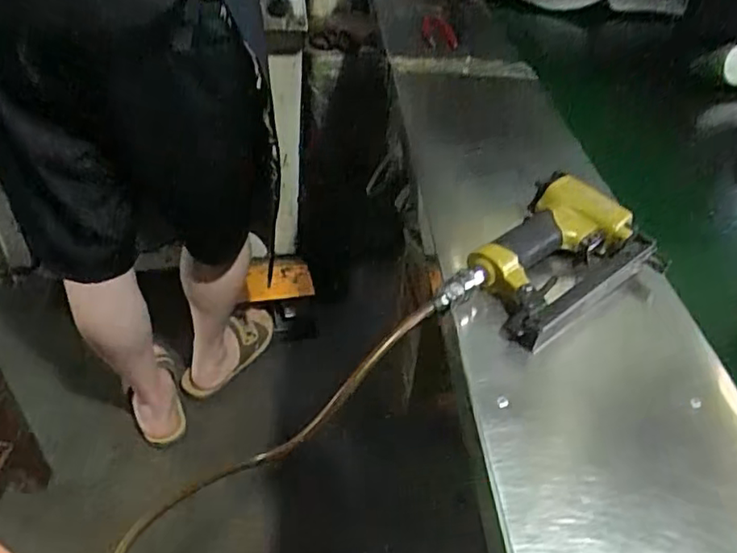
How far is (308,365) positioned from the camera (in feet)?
4.669

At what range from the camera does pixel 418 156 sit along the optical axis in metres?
1.347

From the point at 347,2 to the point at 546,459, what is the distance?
5.450ft

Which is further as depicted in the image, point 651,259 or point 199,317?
point 199,317

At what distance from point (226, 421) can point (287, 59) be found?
2.525ft

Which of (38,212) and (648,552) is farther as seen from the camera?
(38,212)

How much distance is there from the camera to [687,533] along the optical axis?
16.26 inches

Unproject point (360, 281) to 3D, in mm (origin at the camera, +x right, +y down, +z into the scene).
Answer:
(-18, 13, 1505)

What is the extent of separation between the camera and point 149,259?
1.074 m

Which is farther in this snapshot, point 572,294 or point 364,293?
point 364,293

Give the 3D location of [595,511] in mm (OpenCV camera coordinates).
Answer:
(151, 157, 417)

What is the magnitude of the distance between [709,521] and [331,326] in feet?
3.569

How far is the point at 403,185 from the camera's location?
4.728 ft

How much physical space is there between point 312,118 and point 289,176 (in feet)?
0.479

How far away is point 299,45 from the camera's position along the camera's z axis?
140.8 cm

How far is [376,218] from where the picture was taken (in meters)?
1.495

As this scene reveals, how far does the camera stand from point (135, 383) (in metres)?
1.116

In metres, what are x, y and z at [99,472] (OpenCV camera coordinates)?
(-0.528, 0.385, 1.227)

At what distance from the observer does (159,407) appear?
1169 millimetres

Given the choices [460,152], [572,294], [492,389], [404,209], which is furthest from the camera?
[404,209]

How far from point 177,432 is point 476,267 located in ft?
2.765

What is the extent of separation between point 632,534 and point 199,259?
2.870ft

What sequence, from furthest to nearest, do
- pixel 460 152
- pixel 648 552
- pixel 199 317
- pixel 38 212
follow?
pixel 460 152
pixel 199 317
pixel 38 212
pixel 648 552
